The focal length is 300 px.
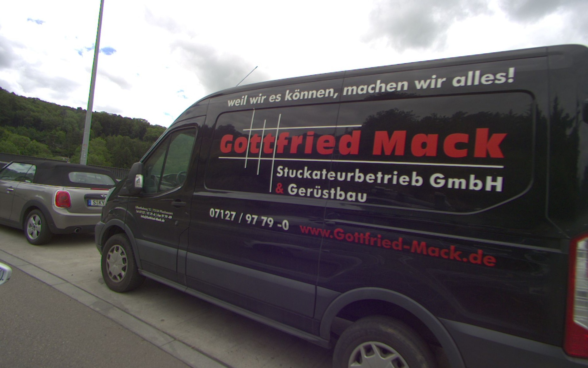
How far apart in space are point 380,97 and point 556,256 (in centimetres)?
135

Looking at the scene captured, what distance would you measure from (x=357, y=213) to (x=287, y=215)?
598 mm

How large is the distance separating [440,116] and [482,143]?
291 mm

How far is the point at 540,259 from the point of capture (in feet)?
5.29

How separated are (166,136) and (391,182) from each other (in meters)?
2.59

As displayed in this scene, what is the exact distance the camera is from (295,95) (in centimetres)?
254

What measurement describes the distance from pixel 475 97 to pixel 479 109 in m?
0.09

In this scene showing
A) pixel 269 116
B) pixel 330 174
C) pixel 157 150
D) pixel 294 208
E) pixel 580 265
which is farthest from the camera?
pixel 157 150

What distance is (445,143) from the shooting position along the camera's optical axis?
192 cm

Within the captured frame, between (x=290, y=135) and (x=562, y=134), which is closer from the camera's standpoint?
(x=562, y=134)

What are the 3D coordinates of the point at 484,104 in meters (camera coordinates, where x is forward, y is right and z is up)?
(1.81, 1.13, 0.51)

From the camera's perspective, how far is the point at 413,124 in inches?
79.1

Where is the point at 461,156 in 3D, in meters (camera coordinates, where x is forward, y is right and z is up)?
(1.88, 1.03, 0.21)

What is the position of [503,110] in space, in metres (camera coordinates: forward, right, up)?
(1.74, 1.20, 0.45)

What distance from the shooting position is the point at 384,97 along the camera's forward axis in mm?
2121

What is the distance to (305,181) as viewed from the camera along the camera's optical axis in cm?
231

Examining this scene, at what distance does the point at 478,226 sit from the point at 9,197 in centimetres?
747

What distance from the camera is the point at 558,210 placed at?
156 cm

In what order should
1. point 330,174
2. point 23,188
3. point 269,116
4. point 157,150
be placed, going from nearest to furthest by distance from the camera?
1. point 330,174
2. point 269,116
3. point 157,150
4. point 23,188

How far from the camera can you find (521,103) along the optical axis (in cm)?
170

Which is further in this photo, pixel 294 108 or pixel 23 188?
pixel 23 188

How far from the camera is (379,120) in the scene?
209 centimetres
